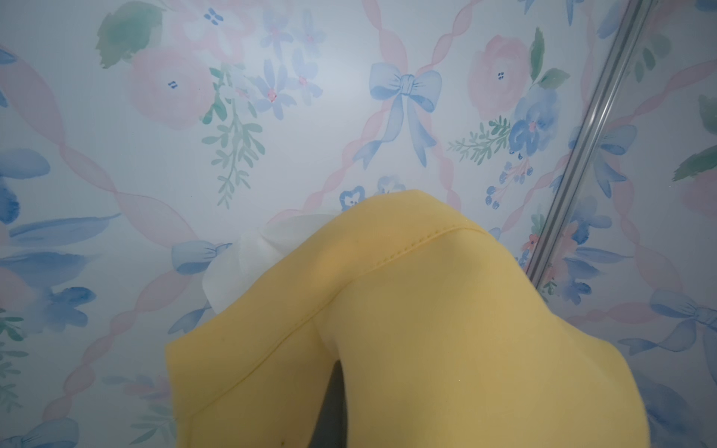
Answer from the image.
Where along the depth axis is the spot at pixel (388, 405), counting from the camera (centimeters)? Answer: I'd say 7.5 cm.
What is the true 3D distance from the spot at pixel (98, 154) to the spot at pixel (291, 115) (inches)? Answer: Roughly 9.4 in in a straight line.
